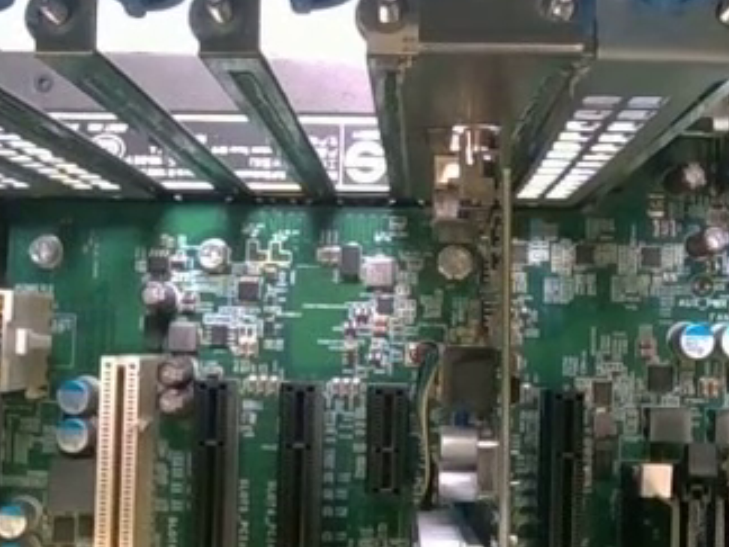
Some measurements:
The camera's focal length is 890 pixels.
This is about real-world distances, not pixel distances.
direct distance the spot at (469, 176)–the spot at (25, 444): 0.133 m
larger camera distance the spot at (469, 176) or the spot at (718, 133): the spot at (718, 133)
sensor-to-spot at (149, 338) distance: 0.219 m
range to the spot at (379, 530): 0.212 m
